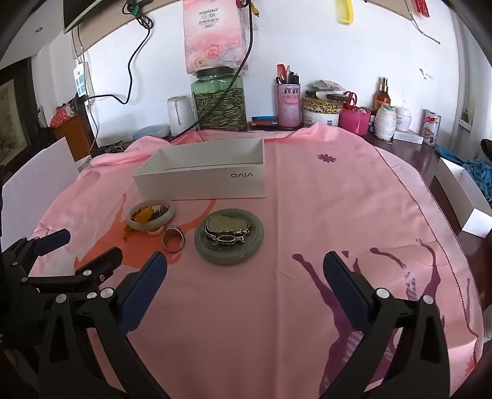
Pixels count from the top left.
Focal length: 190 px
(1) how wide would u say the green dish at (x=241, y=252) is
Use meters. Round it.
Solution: I'd estimate 0.07 m.
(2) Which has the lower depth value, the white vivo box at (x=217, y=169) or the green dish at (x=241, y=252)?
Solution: Should be the green dish.
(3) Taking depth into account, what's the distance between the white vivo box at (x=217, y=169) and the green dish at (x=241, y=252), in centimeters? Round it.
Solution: Around 10 cm.
